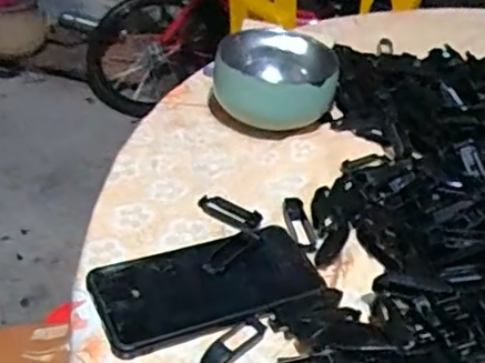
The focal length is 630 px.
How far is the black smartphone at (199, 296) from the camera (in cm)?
46.0
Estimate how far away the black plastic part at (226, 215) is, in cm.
52.4
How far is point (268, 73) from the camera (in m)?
0.610
